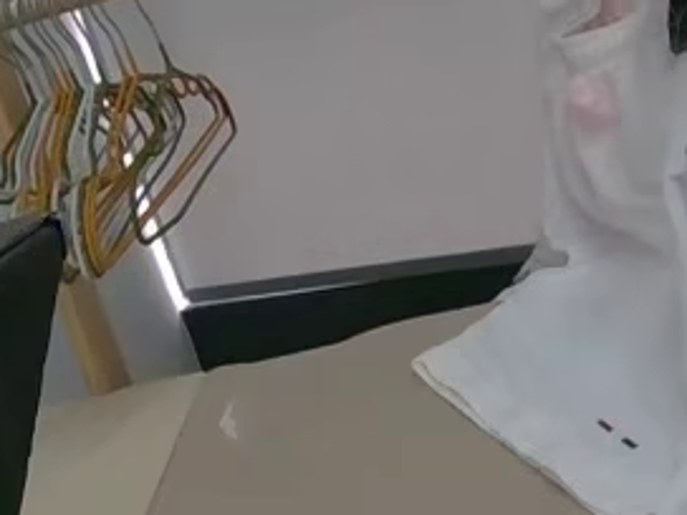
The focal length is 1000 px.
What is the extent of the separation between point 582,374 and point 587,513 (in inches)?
5.30

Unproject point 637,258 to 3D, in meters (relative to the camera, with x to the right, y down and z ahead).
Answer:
(0.178, 0.000, 0.616)

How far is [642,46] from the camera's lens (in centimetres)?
57.3

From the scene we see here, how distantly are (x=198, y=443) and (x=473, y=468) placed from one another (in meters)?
0.211

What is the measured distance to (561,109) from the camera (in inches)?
24.36

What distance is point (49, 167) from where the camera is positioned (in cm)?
69.5

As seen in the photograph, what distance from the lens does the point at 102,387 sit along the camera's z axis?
811mm

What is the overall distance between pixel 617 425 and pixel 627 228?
12.7 centimetres

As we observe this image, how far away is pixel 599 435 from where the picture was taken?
0.538 m

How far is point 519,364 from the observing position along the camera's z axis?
638 millimetres

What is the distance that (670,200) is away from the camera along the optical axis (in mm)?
557

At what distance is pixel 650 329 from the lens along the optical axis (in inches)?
23.42

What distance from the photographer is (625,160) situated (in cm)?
59.8

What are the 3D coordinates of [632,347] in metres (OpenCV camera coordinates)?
(0.170, 0.052, 0.600)

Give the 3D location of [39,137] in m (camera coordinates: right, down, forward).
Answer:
(-0.223, -0.088, 0.718)

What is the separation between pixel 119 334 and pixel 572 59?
0.425 metres
